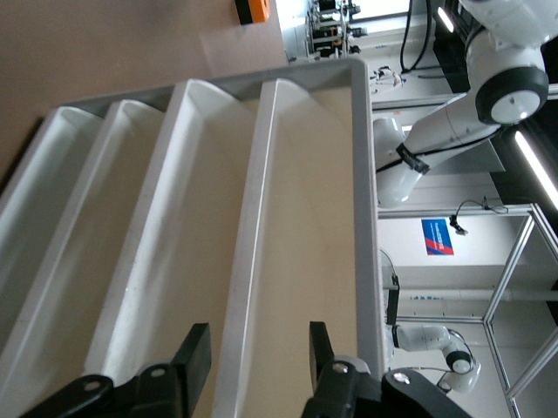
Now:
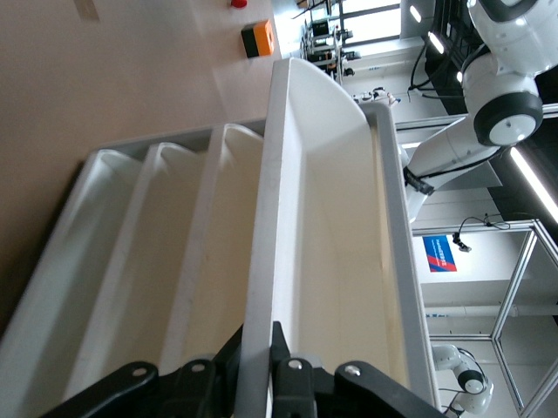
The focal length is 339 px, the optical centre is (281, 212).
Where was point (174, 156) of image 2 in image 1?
[138, 113]
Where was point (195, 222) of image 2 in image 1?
[148, 180]
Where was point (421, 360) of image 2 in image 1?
[372, 329]
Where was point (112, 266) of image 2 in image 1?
[60, 226]
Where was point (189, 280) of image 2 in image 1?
[135, 241]
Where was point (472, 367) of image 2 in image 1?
[460, 348]
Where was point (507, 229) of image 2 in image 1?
[505, 213]
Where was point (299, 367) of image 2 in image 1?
on the gripper
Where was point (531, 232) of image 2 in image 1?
[529, 216]
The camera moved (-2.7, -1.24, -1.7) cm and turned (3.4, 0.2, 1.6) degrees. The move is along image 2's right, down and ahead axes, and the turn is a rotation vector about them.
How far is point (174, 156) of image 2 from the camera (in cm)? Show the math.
Match in image 1: (138, 113)
Lens distortion: small
Corrected for the turn = (138, 113) rotated by (-3.4, -0.2, -1.6) degrees = (136, 138)
Shift in x = 136 - 174 = -38 px
Pixels from centre = 136 - 281 = -145 px
Depth = (focal length * move right - pixels from centre * move ahead) / shift = (339 * (-2.7) - (-145) * (-1.7)) / (-38) = (-915.3 - 246.5) / (-38) = -1161.8 / (-38) = 30.6 cm
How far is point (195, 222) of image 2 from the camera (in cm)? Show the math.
Match in image 1: (148, 180)
Lens distortion: small
Corrected for the turn = (148, 180) rotated by (-3.4, -0.2, -1.6) degrees = (147, 204)
Shift in x = 147 - 195 = -48 px
Pixels from centre = 147 - 281 = -134 px
Depth = (focal length * move right - pixels from centre * move ahead) / shift = (339 * (-2.7) - (-134) * (-1.7)) / (-48) = (-915.3 - 227.8) / (-48) = -1143.1 / (-48) = 23.8 cm
